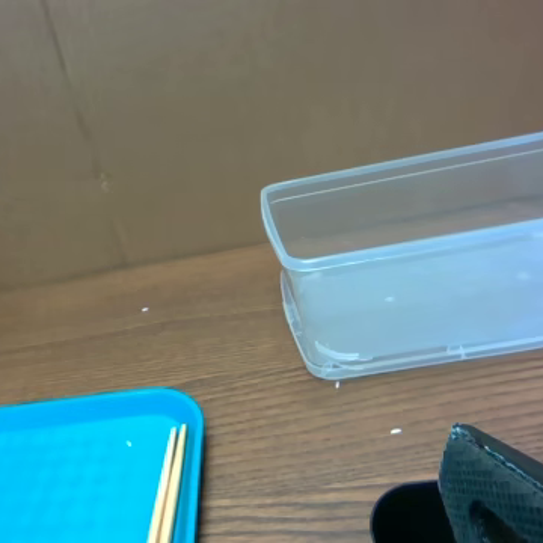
lens-to-chopstick at [171, 475] distance	12.4 inches.
required lateral move for the chopstick at [171, 475]	Left.
Cam-frame fingertip up/down to face the chopstick at [171, 475]	Down.
